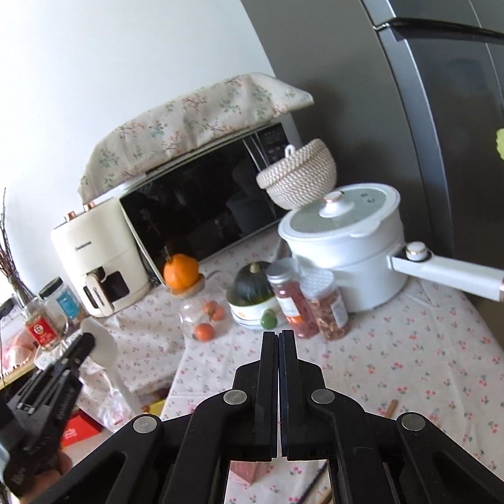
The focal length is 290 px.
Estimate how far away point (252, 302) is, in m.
0.58
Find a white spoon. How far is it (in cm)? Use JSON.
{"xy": [102, 349], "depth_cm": 25.3}
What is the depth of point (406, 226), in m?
0.73
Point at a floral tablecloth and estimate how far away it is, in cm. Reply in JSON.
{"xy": [412, 368], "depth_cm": 37.9}
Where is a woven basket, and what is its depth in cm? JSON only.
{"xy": [300, 175], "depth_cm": 54.6}
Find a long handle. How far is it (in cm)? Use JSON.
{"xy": [460, 275], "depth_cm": 35.8}
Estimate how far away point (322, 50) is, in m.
0.63
